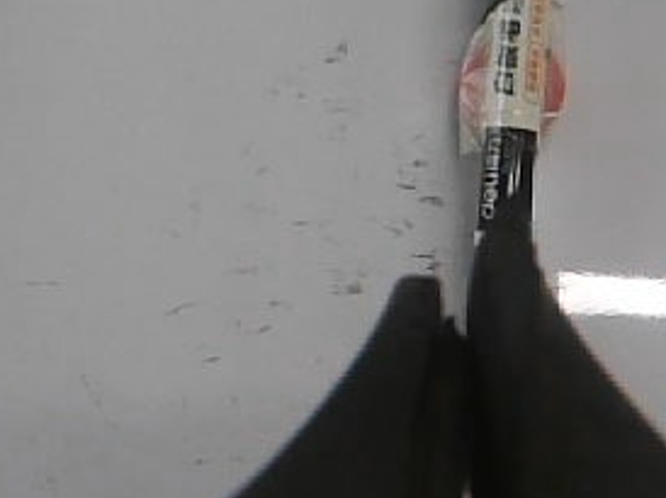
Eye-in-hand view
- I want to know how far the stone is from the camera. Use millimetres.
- not visible
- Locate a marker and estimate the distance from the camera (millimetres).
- 521,57, 310 millimeters
